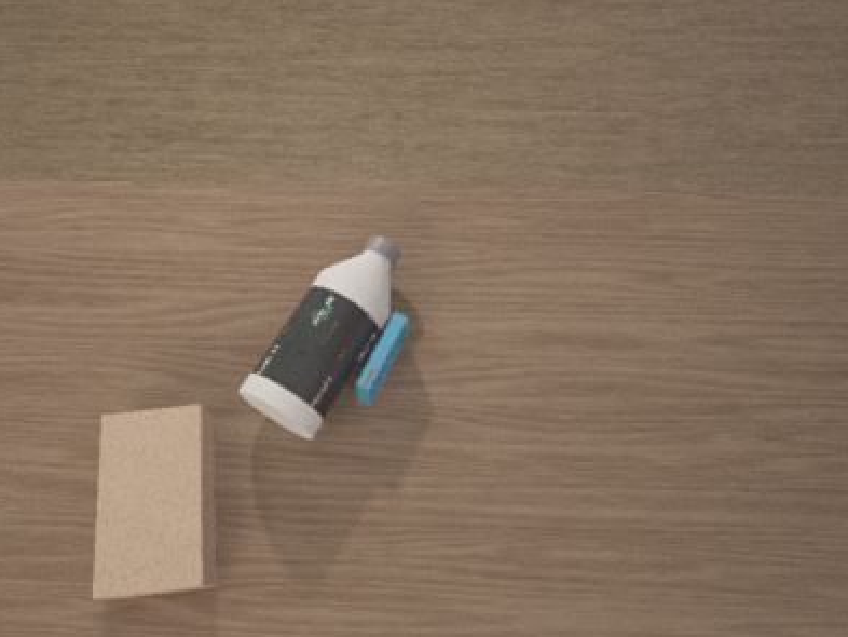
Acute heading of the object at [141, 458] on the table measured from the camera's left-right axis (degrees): 82
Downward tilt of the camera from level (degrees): 68
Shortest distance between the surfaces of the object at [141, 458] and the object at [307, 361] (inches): 1.1
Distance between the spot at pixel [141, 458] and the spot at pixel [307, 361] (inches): 5.5
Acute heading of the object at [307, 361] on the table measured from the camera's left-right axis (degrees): 61
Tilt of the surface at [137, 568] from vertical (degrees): 90
